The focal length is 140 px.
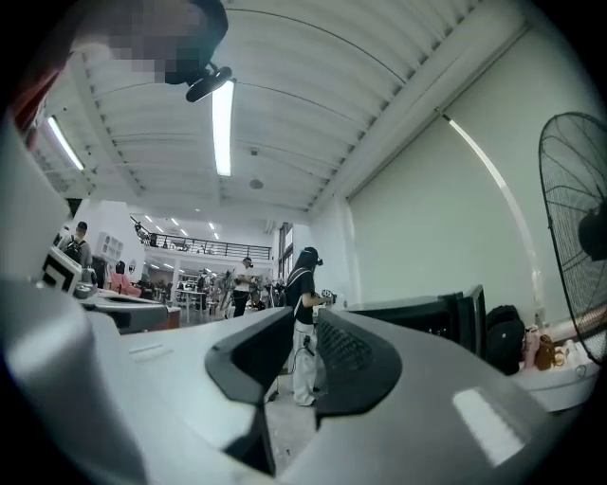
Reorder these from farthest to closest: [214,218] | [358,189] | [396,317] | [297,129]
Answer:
[214,218], [358,189], [297,129], [396,317]

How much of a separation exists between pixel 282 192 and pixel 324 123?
1413 millimetres

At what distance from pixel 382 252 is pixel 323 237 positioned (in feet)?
3.664

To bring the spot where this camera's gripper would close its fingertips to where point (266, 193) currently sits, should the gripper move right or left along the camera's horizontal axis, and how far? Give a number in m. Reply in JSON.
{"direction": "left", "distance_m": 0.718}

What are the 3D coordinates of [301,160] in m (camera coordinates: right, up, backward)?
(-0.071, 1.119, -1.921)

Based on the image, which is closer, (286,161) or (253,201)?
(286,161)

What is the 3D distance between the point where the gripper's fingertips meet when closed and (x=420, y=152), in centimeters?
185.7

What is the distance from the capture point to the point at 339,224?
6.958 ft

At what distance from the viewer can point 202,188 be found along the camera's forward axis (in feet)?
7.284

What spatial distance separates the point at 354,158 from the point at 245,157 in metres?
1.523

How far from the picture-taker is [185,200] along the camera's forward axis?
2292 millimetres

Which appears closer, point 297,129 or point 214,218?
point 297,129

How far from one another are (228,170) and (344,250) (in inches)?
72.93

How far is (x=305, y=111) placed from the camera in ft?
4.176

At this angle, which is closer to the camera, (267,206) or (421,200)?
(421,200)

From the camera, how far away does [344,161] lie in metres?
1.935

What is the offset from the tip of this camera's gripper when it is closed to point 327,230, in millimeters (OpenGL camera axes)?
(374, 177, -2299)

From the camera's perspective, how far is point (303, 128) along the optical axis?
1.469m

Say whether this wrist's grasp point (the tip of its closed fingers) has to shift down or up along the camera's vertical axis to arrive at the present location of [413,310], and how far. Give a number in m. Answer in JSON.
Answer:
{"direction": "down", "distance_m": 0.156}

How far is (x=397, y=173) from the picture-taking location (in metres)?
1.418

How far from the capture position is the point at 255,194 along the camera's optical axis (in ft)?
8.325

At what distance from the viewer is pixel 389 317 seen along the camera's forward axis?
35.6cm

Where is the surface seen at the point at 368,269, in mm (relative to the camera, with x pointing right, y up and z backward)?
(789, -400, -1707)

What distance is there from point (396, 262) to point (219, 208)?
2991mm

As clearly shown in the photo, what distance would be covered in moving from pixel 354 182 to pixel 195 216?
3075mm

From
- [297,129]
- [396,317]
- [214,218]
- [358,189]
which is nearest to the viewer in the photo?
[396,317]

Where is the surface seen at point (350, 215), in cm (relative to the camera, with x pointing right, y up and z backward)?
(69.4, 35.2, -216.9)
